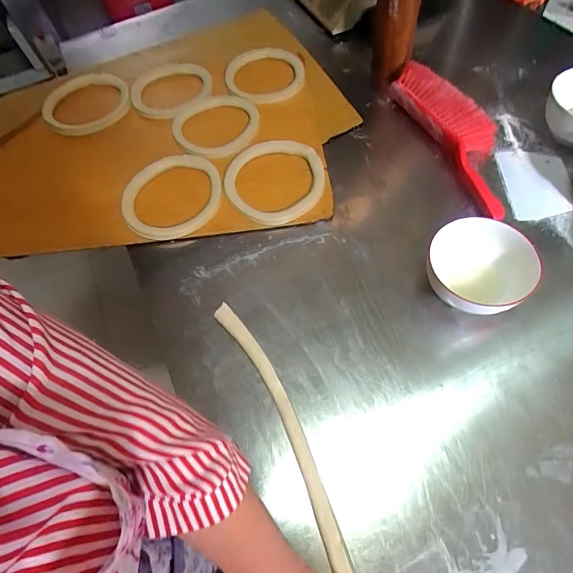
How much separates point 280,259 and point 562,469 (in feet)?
1.500

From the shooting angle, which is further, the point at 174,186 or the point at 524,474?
the point at 174,186

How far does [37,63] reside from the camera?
1737 millimetres

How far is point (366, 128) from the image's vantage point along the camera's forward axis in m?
0.767

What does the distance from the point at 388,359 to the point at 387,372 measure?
20 mm

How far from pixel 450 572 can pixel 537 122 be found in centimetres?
80.5

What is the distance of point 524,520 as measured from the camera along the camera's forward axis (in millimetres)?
418

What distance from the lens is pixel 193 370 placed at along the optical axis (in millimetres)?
539

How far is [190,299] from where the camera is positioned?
588 millimetres

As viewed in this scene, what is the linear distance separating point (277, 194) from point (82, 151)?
0.447 metres

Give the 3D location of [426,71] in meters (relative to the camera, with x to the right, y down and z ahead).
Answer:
(0.292, -0.448, 0.788)

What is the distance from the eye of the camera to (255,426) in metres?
0.474

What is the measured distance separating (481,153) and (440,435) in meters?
0.523

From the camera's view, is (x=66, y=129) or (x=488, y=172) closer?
(x=488, y=172)

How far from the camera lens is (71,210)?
0.798 meters

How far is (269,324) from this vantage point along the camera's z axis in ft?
1.895

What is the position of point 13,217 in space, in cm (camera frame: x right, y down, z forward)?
(-57.9, -14.7, 80.0)

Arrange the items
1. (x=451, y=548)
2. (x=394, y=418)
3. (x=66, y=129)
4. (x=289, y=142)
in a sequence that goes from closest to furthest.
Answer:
(x=451, y=548), (x=394, y=418), (x=289, y=142), (x=66, y=129)

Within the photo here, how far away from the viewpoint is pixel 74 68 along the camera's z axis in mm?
1107

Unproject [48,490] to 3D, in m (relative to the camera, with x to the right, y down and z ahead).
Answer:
(-0.112, 0.096, 0.178)

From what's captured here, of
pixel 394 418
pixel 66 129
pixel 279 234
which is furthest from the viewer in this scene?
pixel 66 129

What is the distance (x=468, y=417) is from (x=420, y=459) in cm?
8.1
